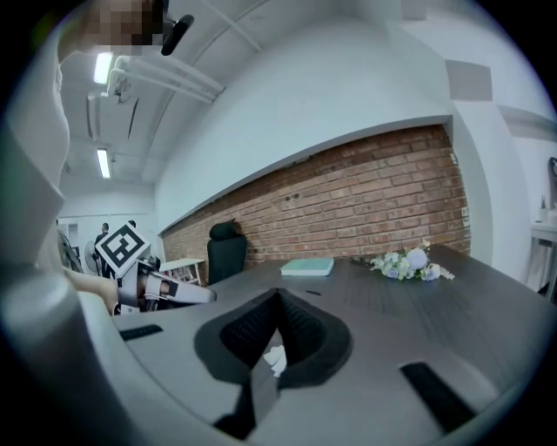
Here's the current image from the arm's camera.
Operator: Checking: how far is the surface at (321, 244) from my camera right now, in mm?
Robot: 809 millimeters, roughly.
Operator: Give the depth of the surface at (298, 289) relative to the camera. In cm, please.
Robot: I'd say 47.6 centimeters.
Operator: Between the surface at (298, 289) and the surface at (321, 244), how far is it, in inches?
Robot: ~15.9 inches
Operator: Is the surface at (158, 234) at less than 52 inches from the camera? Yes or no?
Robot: No.
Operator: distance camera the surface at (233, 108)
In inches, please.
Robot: About 40.5 inches.
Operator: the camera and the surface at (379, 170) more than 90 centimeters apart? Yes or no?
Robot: No.
